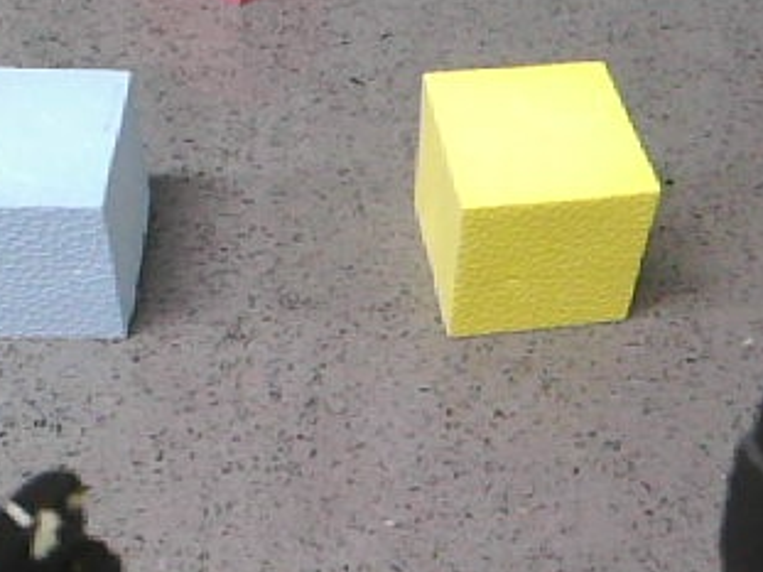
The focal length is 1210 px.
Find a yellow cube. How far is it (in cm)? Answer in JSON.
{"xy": [538, 185], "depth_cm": 34.9}
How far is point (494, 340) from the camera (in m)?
0.39
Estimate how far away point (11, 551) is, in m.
0.10
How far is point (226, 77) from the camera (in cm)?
47.2
